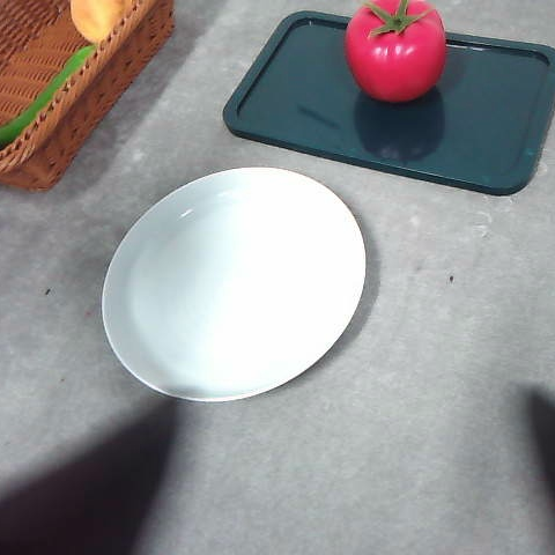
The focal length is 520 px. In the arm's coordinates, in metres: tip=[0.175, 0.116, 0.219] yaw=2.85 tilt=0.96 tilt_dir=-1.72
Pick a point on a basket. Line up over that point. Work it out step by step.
Basket: pixel (78, 104)
Spot straight below the gripper: (416, 523)
Gap right in the image ≈ -0.261 m
Gap up in the image ≈ 0.313 m
Image right, in the arm's axes = (cos(yaw), sin(yaw)) = (cos(2.85), sin(2.85)) = (-0.958, 0.287)
Image up, in the arm's axes = (-sin(yaw), cos(yaw)) = (-0.287, -0.958)
Move = gap right × image right + gap up × image up = -0.261 × (-0.958, 0.287) + 0.313 × (-0.287, -0.958) = (0.160, -0.375) m
Goal = tip + move = (0.175, 0.116) + (0.160, -0.375) = (0.335, -0.259) m
Length of the move = √(0.160² + (-0.375)²) = 0.408 m
Lined up already (within 0.02 m)? 0.408 ≥ 0.02, so no
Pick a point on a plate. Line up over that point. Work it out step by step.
Plate: pixel (234, 283)
Spot straight below the gripper: (416, 523)
Gap right in the image ≈ -0.121 m
Gap up in the image ≈ 0.156 m
Image right, in the arm's axes = (cos(yaw), sin(yaw)) = (cos(2.85), sin(2.85)) = (-0.958, 0.287)
Image up, in the arm's axes = (-sin(yaw), cos(yaw)) = (-0.287, -0.958)
Move = gap right × image right + gap up × image up = -0.121 × (-0.958, 0.287) + 0.156 × (-0.287, -0.958) = (0.071, -0.184) m
Goal = tip + move = (0.175, 0.116) + (0.071, -0.184) = (0.246, -0.068) m
Length of the move = √(0.071² + (-0.184)²) = 0.197 m
Lined up already (within 0.02 m)? 0.197 ≥ 0.02, so no
